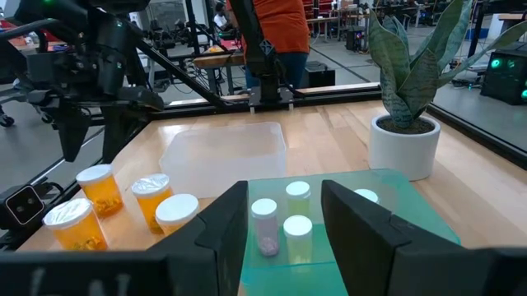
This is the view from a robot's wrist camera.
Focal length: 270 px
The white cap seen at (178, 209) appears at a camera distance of 11 inches.
